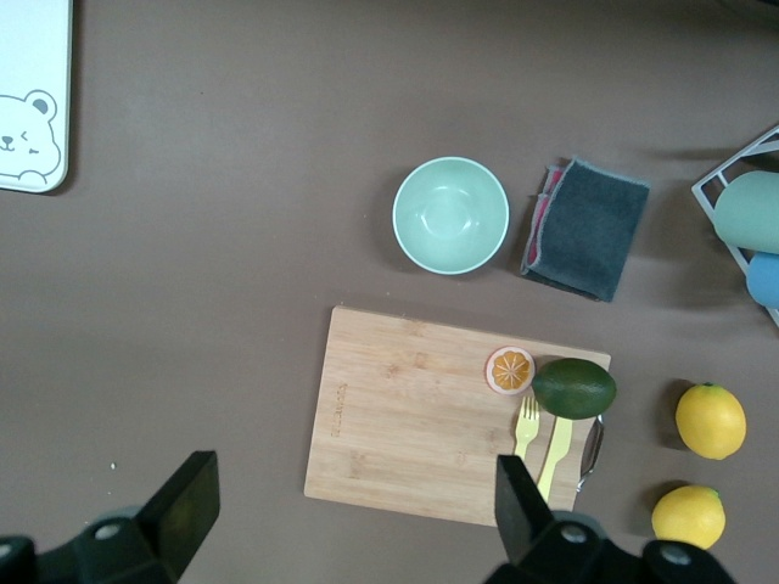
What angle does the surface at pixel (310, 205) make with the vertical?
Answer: Around 90 deg.
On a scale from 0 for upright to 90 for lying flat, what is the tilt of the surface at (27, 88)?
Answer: Around 90 deg.
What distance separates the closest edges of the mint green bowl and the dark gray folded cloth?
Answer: Around 1.3 inches.
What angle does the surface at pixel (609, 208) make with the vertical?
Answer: Around 84 deg.
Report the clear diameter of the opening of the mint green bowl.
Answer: Around 4.4 inches.
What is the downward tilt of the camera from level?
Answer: Around 82 deg.
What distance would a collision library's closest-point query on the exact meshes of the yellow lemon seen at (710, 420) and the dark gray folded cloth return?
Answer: Around 5.5 inches.
